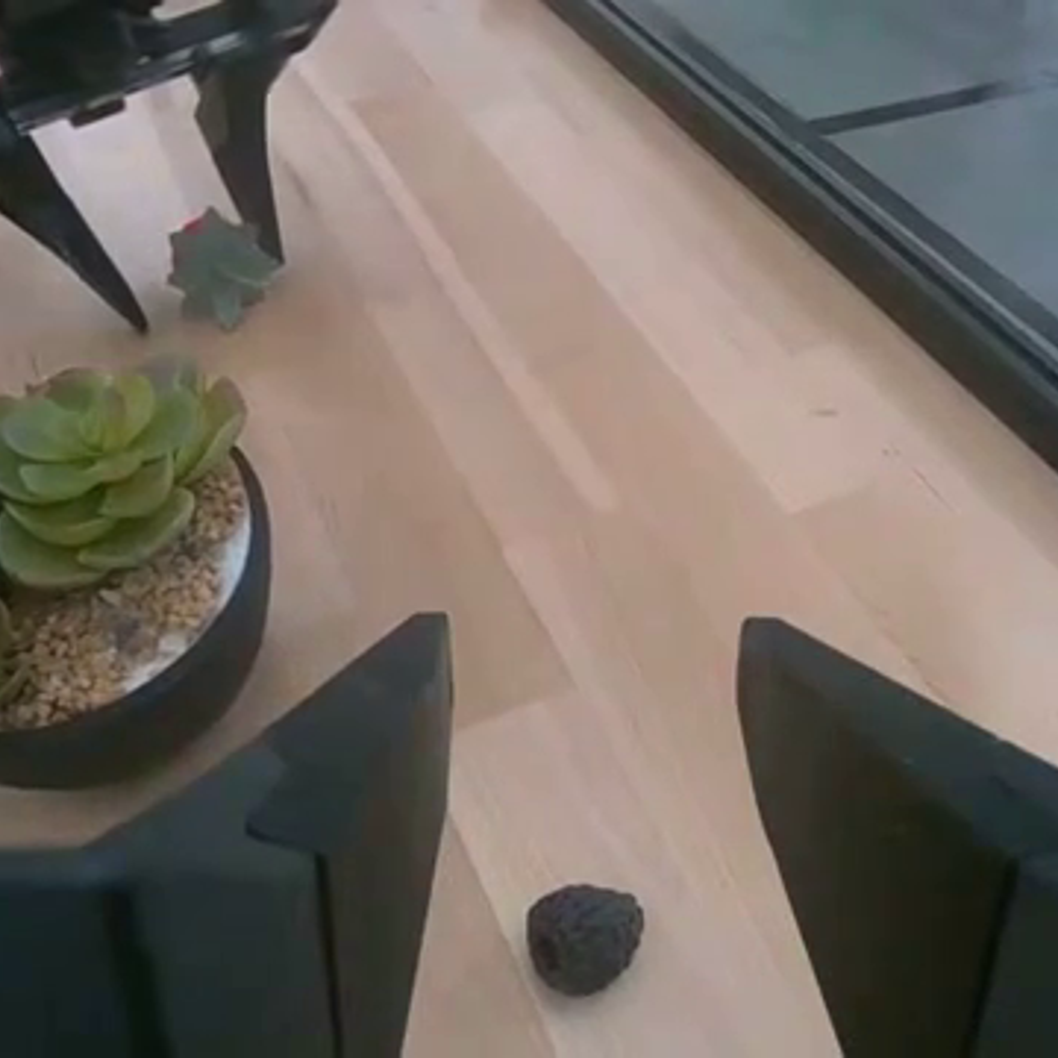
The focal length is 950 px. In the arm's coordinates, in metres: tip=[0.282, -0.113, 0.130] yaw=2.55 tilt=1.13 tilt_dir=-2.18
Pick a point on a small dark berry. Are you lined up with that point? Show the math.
Small dark berry: at (586, 938)
Spot straight below the gripper: (522, 1048)
Error right in the picture ≈ 0.014 m
Error up in the picture ≈ 0.019 m
Picture right, in the arm's axes = (cos(yaw), sin(yaw)) = (cos(2.55), sin(2.55)) = (-0.830, 0.558)
Picture up, in the arm's axes = (-sin(yaw), cos(yaw)) = (-0.558, -0.830)
Move = error right × picture right + error up × picture up = 0.014 × (-0.830, 0.558) + 0.019 × (-0.558, -0.830) = (-0.022, -0.008) m
Target = tip + move = (0.282, -0.113) + (-0.022, -0.008) = (0.260, -0.121) m
Distance to move = √((-0.022)² + (-0.008)²) = 0.023 m
Lined up (within 0.02 m)? 0.023 ≥ 0.02, so no
